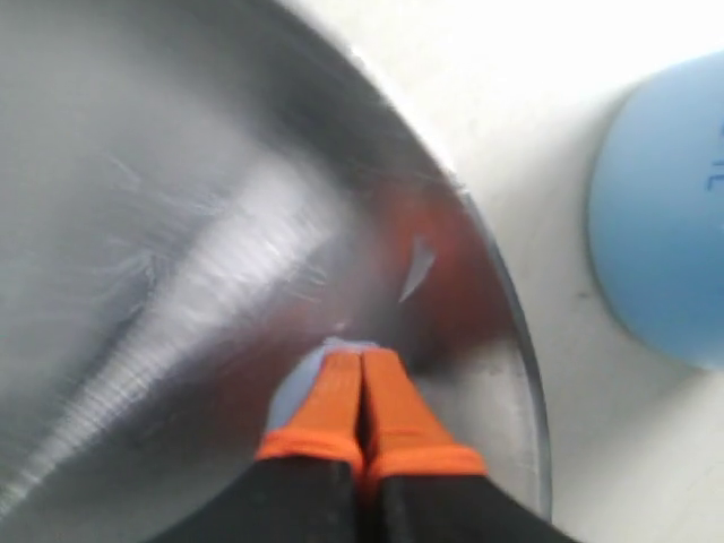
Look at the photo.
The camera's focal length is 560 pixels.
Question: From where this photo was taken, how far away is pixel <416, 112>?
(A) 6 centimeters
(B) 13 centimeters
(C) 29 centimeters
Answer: B

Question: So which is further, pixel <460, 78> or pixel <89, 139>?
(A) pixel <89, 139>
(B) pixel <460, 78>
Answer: B

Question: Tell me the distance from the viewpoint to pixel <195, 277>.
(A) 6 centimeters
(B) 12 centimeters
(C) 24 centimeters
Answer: B

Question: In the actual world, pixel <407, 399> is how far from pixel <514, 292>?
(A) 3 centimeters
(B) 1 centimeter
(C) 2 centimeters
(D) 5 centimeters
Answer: D

